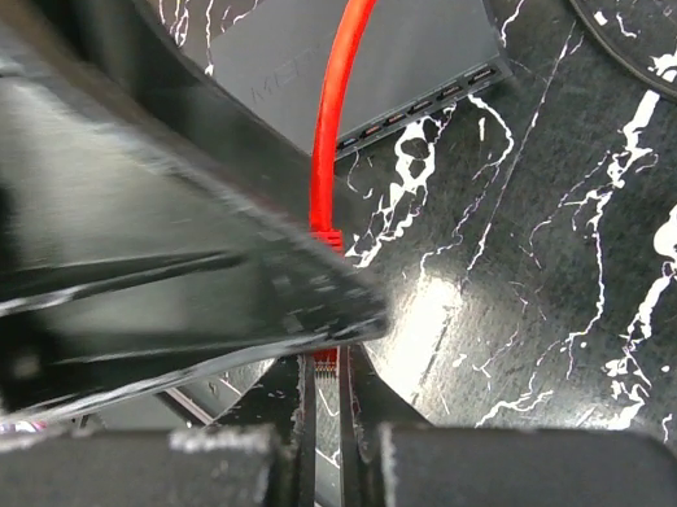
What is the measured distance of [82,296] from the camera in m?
0.093

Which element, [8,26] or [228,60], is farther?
[228,60]

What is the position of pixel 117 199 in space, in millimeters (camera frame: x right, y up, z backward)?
(-39, 9, -89)

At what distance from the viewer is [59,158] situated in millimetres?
84

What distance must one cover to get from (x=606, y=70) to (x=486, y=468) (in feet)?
0.781

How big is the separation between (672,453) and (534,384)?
21.6 cm

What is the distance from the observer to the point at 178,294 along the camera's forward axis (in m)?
0.097

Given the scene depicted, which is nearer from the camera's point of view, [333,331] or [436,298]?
[333,331]

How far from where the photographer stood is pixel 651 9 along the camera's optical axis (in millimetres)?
215

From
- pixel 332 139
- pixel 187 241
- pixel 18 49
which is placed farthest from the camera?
pixel 332 139

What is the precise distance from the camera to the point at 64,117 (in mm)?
81

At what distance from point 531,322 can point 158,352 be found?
0.598 feet

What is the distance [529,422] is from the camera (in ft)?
0.758

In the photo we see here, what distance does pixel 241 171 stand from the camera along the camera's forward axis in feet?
0.514

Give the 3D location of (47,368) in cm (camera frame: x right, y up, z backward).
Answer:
(-5.7, -2.2, -9.7)

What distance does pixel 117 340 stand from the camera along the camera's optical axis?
0.099 m

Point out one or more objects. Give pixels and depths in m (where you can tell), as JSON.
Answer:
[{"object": "plug", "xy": [326, 359], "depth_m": 0.124}, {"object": "switch port", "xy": [416, 106], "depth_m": 0.255}, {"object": "red cable", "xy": [337, 79]}, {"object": "marbled mat", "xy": [592, 223], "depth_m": 0.222}]

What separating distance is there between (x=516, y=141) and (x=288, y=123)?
4.75 inches
